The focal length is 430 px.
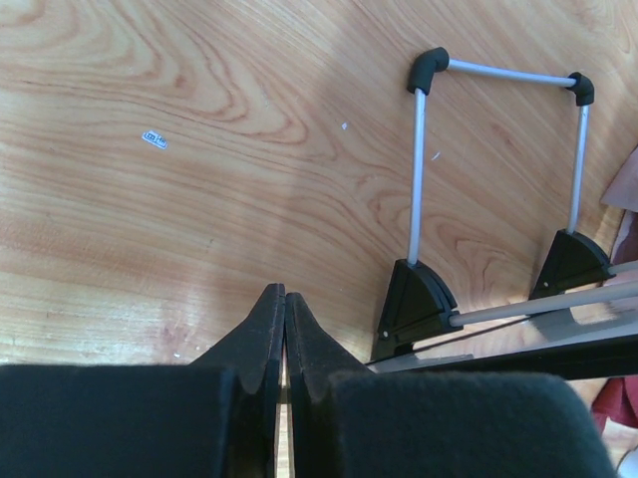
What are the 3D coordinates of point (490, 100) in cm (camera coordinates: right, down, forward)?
(9.4, -7.7, 24.5)

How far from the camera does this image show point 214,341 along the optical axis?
0.579 feet

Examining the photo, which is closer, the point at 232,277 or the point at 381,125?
the point at 232,277

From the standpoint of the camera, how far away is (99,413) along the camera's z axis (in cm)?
3.1

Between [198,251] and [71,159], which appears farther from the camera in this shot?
[198,251]

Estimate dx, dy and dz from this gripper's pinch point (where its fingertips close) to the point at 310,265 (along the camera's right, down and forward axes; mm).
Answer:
(8, -8, 49)

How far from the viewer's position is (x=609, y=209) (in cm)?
37.2

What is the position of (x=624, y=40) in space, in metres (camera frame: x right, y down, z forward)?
(0.212, -0.138, 0.315)

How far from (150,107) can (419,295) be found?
0.151 m

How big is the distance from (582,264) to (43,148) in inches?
12.12

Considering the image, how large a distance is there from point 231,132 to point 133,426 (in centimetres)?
14.1

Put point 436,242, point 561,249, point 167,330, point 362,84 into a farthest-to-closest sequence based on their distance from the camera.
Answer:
point 561,249
point 436,242
point 362,84
point 167,330

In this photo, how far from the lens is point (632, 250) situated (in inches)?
15.87

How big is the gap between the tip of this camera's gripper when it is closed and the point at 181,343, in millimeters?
51

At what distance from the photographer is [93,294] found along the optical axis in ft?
0.467

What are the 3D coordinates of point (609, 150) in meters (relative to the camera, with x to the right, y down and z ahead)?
(0.222, -0.068, 0.347)

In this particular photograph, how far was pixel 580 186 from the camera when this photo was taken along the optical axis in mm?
324

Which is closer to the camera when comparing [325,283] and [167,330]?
[167,330]

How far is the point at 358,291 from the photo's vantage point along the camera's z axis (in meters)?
0.220

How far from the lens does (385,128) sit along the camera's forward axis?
20.4 centimetres

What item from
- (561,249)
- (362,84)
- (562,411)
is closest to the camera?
(562,411)

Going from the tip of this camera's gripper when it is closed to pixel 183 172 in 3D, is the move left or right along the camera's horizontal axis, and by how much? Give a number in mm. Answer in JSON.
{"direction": "left", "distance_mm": 36}

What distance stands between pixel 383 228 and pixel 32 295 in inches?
6.08

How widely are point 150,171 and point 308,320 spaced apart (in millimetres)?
79

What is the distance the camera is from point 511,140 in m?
0.267

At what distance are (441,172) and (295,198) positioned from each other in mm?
93

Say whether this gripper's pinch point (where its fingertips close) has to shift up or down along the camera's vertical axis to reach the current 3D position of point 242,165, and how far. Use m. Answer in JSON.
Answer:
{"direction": "up", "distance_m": 0.048}
